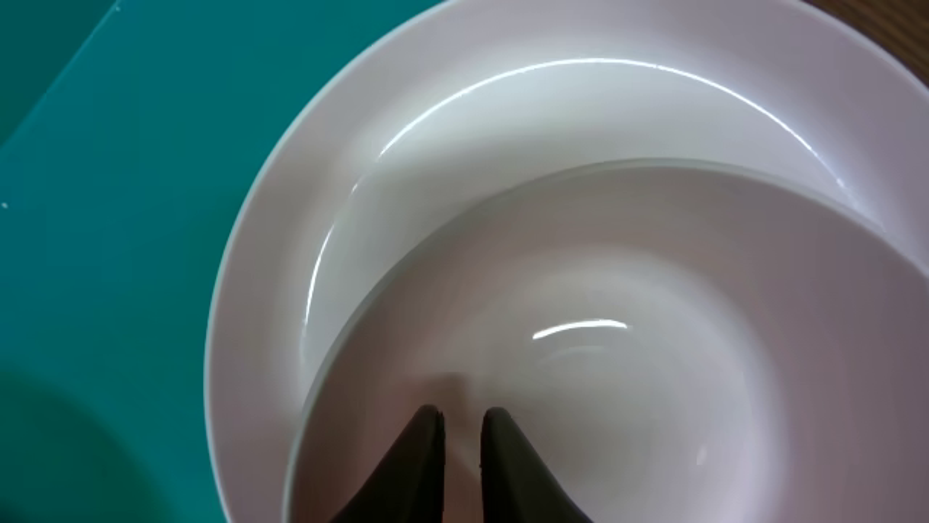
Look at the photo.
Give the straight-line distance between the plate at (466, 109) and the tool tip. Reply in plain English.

Measured from the fingertips, the plate at (466, 109) is 3.0 in away.

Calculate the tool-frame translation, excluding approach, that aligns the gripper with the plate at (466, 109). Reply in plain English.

The alignment correction needed for the plate at (466, 109) in the gripper's frame is 0.1 in right and 2.2 in up.

